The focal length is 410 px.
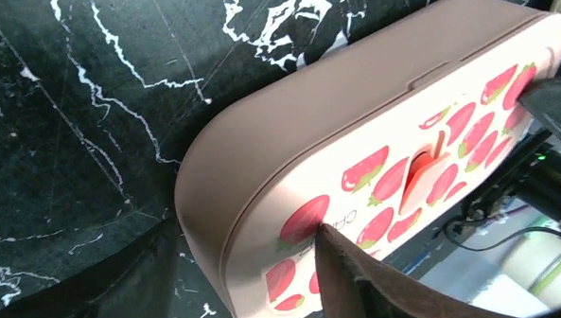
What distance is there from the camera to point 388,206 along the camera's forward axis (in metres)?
0.168

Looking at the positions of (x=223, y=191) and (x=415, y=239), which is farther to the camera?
(x=415, y=239)

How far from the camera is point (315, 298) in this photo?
17.5 centimetres

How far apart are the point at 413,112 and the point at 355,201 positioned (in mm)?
36

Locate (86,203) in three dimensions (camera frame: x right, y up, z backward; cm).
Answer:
(-6.7, -1.5, -13.7)

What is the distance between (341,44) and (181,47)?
7.4 cm

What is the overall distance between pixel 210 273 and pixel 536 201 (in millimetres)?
426

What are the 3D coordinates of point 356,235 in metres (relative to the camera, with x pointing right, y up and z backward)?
(0.030, -0.031, -0.165)

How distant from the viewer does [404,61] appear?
5.96 inches

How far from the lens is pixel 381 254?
0.196m

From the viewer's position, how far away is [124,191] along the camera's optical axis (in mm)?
144

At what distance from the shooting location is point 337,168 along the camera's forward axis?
127 mm

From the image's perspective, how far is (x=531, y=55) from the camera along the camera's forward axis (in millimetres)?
173

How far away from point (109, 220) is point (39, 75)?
0.062 metres

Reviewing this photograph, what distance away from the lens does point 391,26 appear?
175 mm

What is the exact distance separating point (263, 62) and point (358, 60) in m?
0.035

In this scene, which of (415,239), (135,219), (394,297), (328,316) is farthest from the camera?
(415,239)

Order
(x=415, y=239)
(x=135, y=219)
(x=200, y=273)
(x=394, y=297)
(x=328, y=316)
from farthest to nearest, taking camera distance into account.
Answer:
(x=415, y=239) → (x=200, y=273) → (x=135, y=219) → (x=328, y=316) → (x=394, y=297)

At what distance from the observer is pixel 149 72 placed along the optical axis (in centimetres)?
12.6

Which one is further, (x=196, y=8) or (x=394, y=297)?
(x=196, y=8)

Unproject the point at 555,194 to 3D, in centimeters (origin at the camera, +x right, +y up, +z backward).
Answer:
(27.5, -3.6, -42.6)

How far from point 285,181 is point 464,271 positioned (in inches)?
24.12

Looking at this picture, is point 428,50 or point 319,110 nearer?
point 319,110
